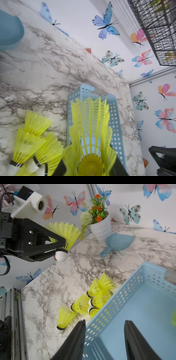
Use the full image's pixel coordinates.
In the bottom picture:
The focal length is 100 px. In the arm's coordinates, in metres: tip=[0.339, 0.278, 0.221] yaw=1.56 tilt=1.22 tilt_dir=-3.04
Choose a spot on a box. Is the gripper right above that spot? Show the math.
Box: pixel (128, 283)
Going straight down, the gripper lands at: (128, 352)
Gap right in the picture ≈ 0.031 m
Gap up in the picture ≈ 0.141 m
Picture right, in the arm's axes = (cos(yaw), sin(yaw)) = (cos(1.56), sin(1.56)) = (0.011, 1.000)
Picture up, in the arm's axes = (-sin(yaw), cos(yaw)) = (-1.000, 0.011)
Move = gap right × picture right + gap up × picture up = 0.031 × (0.011, 1.000) + 0.141 × (-1.000, 0.011) = (-0.141, 0.033) m
Target = tip + move = (0.339, 0.278) + (-0.141, 0.033) = (0.198, 0.311) m
Length of the move = √((-0.141)² + 0.033²) = 0.145 m
Lined up (within 0.02 m)? 0.145 ≥ 0.02, so no
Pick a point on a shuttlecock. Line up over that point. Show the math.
Shuttlecock: pixel (65, 231)
Going straight down, the gripper lands at: (128, 352)
Gap right in the picture ≈ -0.074 m
Gap up in the picture ≈ 0.173 m
Picture right, in the arm's axes = (cos(yaw), sin(yaw)) = (cos(1.56), sin(1.56)) = (0.011, 1.000)
Picture up, in the arm's axes = (-sin(yaw), cos(yaw)) = (-1.000, 0.011)
Move = gap right × picture right + gap up × picture up = -0.074 × (0.011, 1.000) + 0.173 × (-1.000, 0.011) = (-0.174, -0.072) m
Target = tip + move = (0.339, 0.278) + (-0.174, -0.072) = (0.165, 0.206) m
Length of the move = √((-0.174)² + (-0.072)²) = 0.188 m
Lined up already (within 0.02 m)? 0.188 ≥ 0.02, so no
